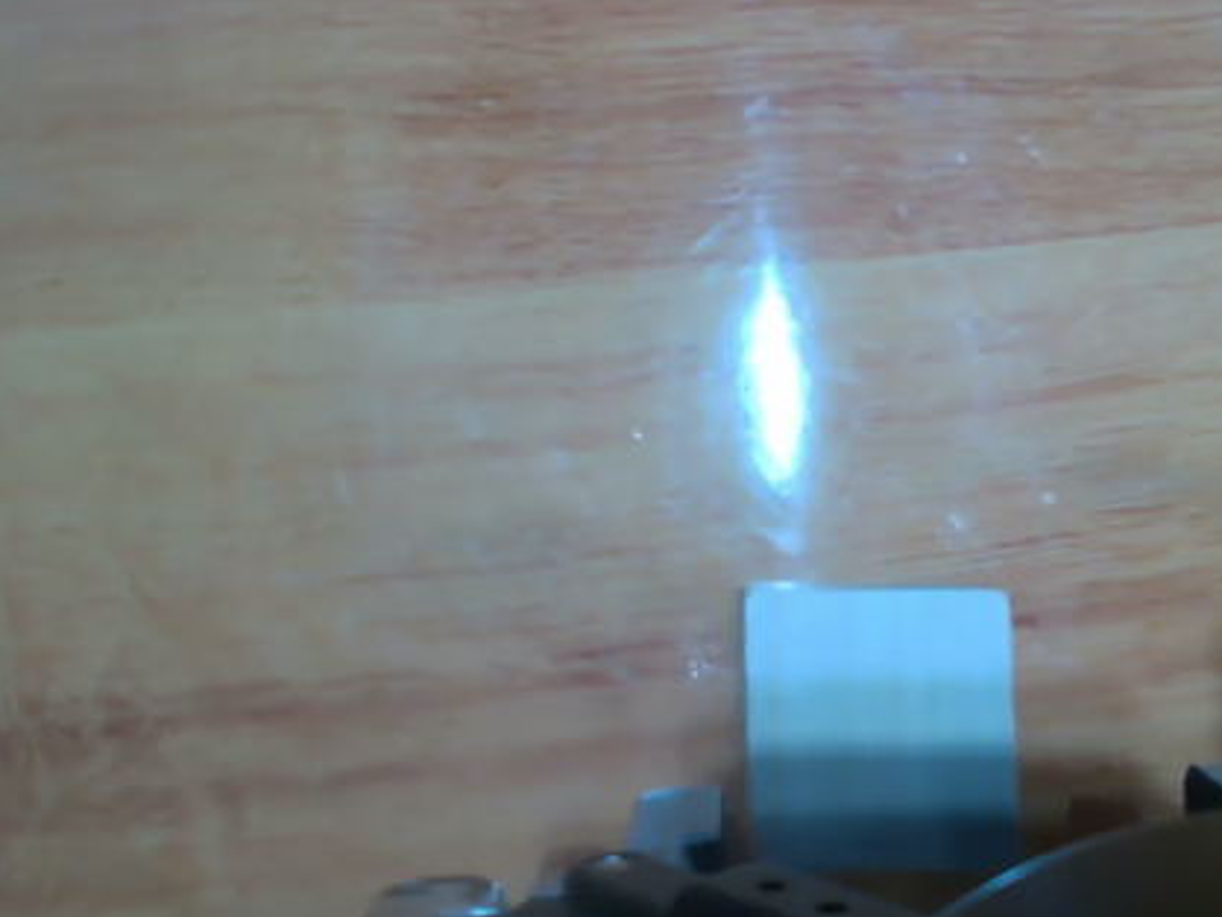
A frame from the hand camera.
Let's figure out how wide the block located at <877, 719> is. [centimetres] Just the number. 5.8
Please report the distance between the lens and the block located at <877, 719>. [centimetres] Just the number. 28.8
